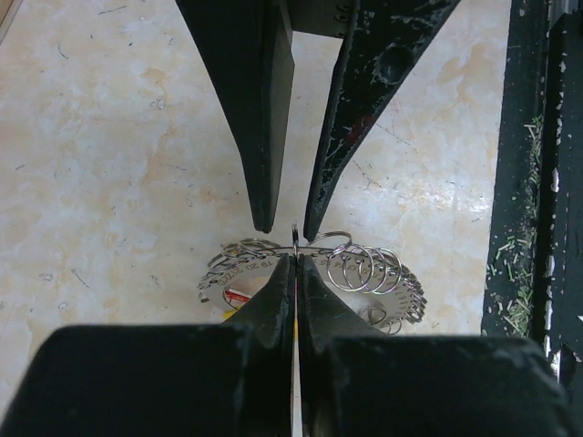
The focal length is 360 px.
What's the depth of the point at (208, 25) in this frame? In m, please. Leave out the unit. 0.080
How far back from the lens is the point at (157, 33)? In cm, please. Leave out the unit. 29.6
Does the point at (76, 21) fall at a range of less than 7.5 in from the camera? No
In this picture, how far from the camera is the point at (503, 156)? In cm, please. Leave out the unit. 28.2
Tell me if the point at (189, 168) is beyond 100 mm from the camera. Yes
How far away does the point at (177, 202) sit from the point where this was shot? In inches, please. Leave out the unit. 10.4
